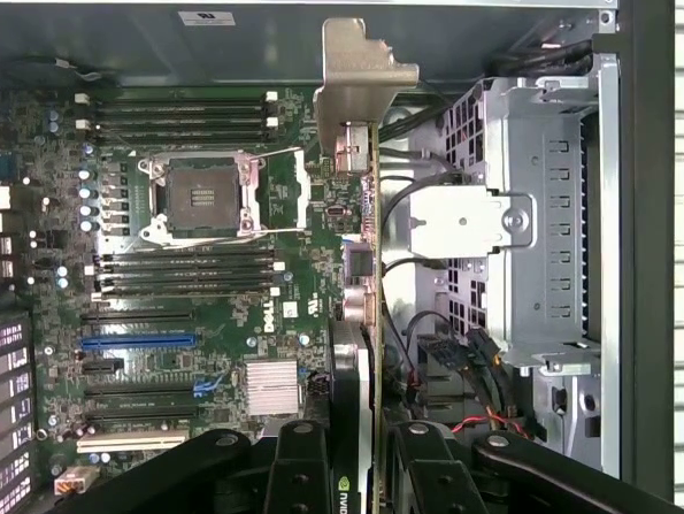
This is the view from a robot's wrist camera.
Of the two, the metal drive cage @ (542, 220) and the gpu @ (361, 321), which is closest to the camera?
the gpu
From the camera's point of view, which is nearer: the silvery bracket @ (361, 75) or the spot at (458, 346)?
the silvery bracket @ (361, 75)
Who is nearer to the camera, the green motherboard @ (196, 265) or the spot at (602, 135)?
the spot at (602, 135)
